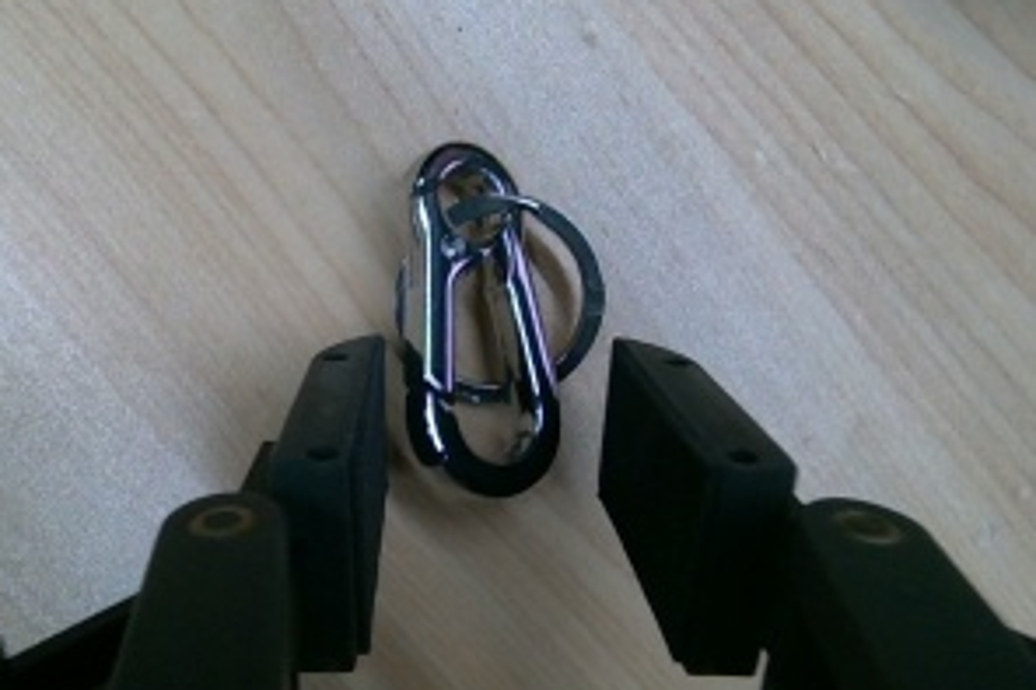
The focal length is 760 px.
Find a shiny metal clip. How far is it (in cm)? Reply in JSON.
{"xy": [474, 208], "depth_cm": 9.6}
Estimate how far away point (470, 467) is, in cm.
11.0
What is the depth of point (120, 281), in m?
0.105
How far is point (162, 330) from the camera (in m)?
0.107
